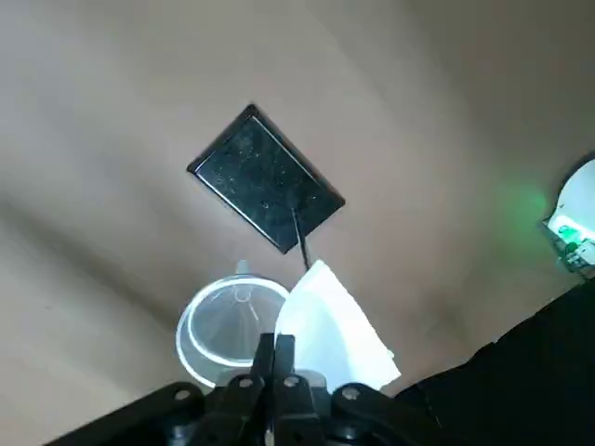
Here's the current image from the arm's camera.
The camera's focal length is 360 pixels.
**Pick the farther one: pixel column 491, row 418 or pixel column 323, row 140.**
Pixel column 491, row 418

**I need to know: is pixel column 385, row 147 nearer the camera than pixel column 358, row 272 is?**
Yep

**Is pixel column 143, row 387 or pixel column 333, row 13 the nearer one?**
Pixel column 333, row 13

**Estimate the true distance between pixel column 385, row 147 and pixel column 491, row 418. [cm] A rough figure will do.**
55 cm

